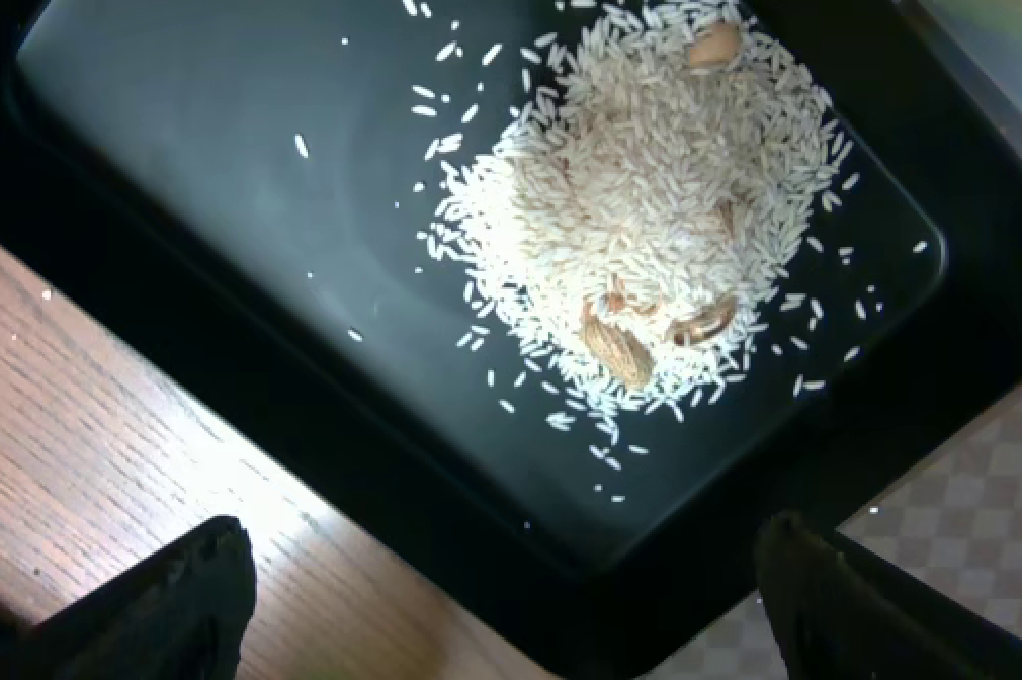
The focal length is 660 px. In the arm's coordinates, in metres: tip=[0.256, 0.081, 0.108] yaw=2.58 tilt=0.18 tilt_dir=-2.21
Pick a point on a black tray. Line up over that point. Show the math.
Black tray: at (179, 227)
Spot straight below the gripper: (493, 323)
Gap right in the image: about -0.096 m
Gap up in the image: about 0.029 m
Image right, in the arm's axes = (cos(yaw), sin(yaw)) = (cos(2.58), sin(2.58)) = (-0.846, 0.533)
Image up, in the arm's axes = (-sin(yaw), cos(yaw)) = (-0.533, -0.846)
Move = gap right * image right + gap up * image up = -0.096 * (-0.846, 0.533) + 0.029 * (-0.533, -0.846) = (0.066, -0.076) m
Goal = tip + move = (0.256, 0.081) + (0.066, -0.076) = (0.322, 0.005) m
Distance to move = sqrt(0.066^2 + (-0.076)^2) = 0.101 m
Lined up before moving (within 0.02 m)? 0.101 >= 0.02, so no
